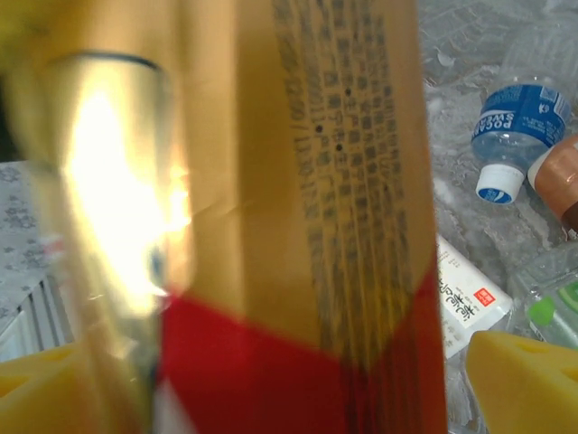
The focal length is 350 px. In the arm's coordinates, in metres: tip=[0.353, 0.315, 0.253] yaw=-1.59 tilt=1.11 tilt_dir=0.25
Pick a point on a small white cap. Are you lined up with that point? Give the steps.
Small white cap: pixel (500, 181)
Going straight down, the gripper lands at: (438, 418)
Offset right in the picture ~ 0.092 m
Offset up in the picture ~ 0.154 m
Picture right, in the arm's axes = (cos(yaw), sin(yaw)) = (cos(-1.59), sin(-1.59)) = (-0.019, -1.000)
Picture up, in the arm's axes = (-sin(yaw), cos(yaw)) = (1.000, -0.019)
Move = offset right * picture right + offset up * picture up = 0.092 * (-0.019, -1.000) + 0.154 * (1.000, -0.019) = (0.152, -0.095) m
Goal = tip + move = (0.353, 0.315) + (0.152, -0.095) = (0.505, 0.220) m
Distance to move = sqrt(0.152**2 + (-0.095)**2) = 0.179 m
Lined up (within 0.02 m)? 0.179 >= 0.02, so no
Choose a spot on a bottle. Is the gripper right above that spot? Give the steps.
Bottle: pixel (525, 115)
Going straight down, the gripper lands at: (438, 418)
Offset right in the picture ~ 0.122 m
Offset up in the picture ~ 0.192 m
Picture right, in the arm's axes = (cos(yaw), sin(yaw)) = (cos(-1.59), sin(-1.59)) = (-0.019, -1.000)
Picture up, in the arm's axes = (-sin(yaw), cos(yaw)) = (1.000, -0.019)
Move = offset right * picture right + offset up * picture up = 0.122 * (-0.019, -1.000) + 0.192 * (1.000, -0.019) = (0.190, -0.126) m
Goal = tip + move = (0.353, 0.315) + (0.190, -0.126) = (0.543, 0.189) m
Distance to move = sqrt(0.190**2 + (-0.126)**2) = 0.228 m
Lined up (within 0.02 m)? 0.228 >= 0.02, so no
